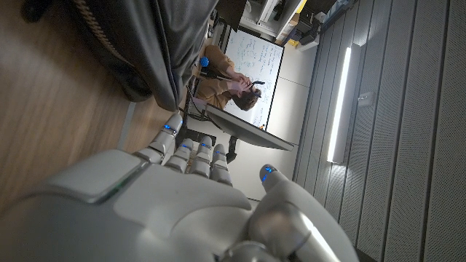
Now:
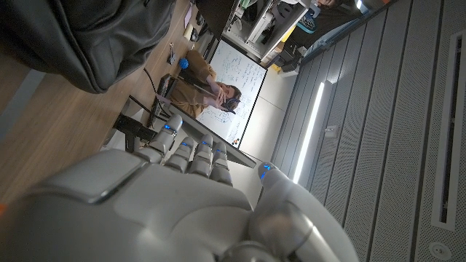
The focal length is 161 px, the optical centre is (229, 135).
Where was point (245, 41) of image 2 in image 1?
[257, 23]
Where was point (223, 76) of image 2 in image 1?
[239, 65]
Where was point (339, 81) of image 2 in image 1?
[369, 41]
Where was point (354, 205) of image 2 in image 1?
[401, 174]
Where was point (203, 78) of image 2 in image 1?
[223, 71]
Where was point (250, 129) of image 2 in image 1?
[275, 112]
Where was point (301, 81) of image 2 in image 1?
[323, 50]
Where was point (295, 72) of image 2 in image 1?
[316, 42]
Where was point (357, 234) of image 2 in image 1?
[408, 204]
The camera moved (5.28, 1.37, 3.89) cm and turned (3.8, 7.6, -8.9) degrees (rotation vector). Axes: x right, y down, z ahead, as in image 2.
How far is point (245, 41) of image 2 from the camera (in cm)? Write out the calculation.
Match in image 1: (257, 23)
Lens distortion: small, but non-square pixels can throw off triangulation
Depth ≈ 224.4 cm
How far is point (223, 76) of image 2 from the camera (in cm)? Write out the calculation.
Match in image 1: (239, 65)
Lens distortion: small, but non-square pixels can throw off triangulation
Depth ≈ 209.6 cm
